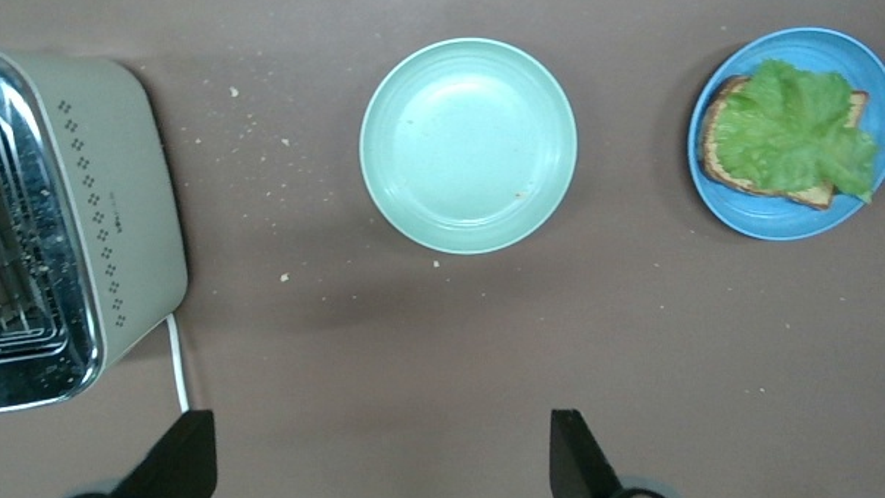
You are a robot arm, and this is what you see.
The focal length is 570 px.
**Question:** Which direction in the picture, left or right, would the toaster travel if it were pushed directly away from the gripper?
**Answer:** left

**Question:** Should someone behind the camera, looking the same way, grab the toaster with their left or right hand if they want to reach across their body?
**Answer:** right

